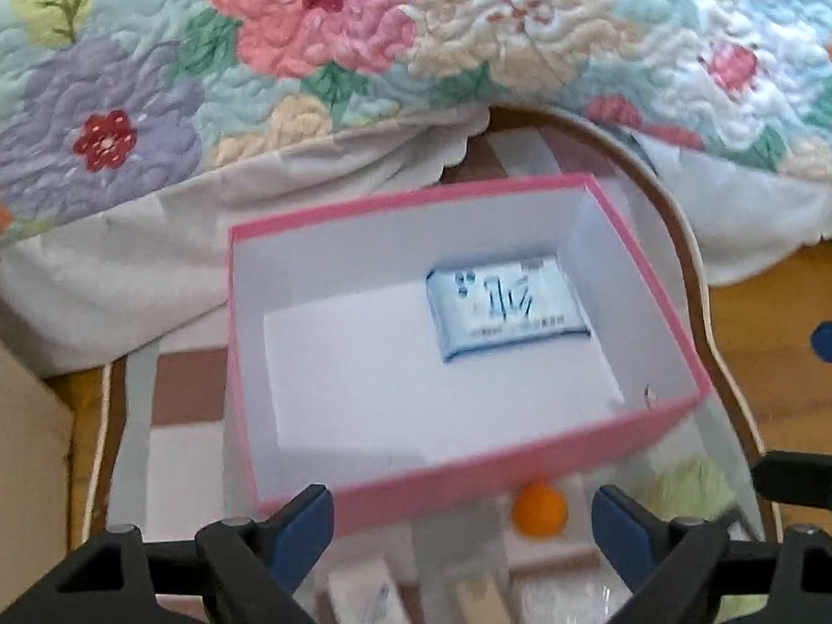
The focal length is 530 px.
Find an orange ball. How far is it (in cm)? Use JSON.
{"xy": [540, 510], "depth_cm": 33.3}
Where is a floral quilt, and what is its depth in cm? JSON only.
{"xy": [324, 37], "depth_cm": 31.8}
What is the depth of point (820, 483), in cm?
12.5
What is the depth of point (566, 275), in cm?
45.9
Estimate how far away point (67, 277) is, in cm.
32.0
